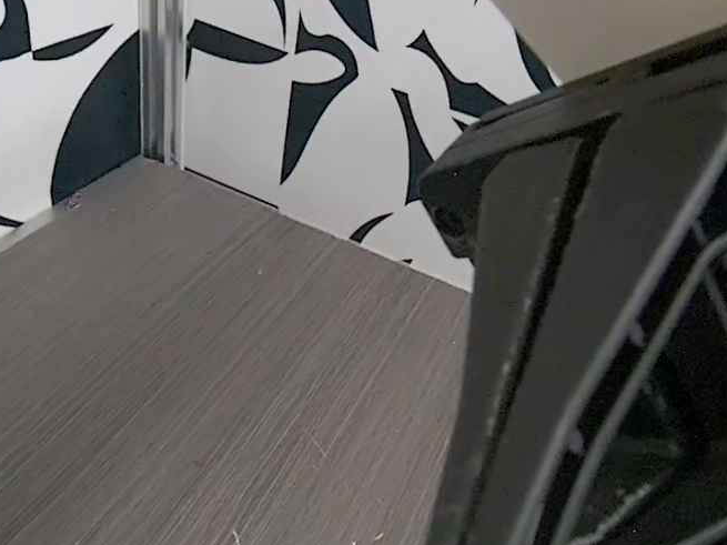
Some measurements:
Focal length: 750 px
**Camera distance of pixel (x=305, y=134)? In cm, please. Tell me briefly.**
Roughly 77.6 cm from the viewpoint.

**What is the direct line distance between pixel (x=317, y=421) and pixel (x=579, y=367)? In cm, please. Tell me briefly.**
Around 45.4 cm, point to point.

**Say whether pixel (x=128, y=94) is located less than 30 cm from the camera that shot this.**
no

**i need the depth for pixel (x=669, y=210)
In cm, please. Answer in a sentence.**
Pixel (x=669, y=210) sits about 9.8 cm away.

**How much larger is the depth of pixel (x=243, y=481) than that of pixel (x=579, y=367)? In cm, please. Tell me briefly.**
by 38.6 cm

**Which is closest to the camera between pixel (x=105, y=120) and pixel (x=317, y=421)? Answer in a sentence.**
Pixel (x=317, y=421) is nearer the lens.

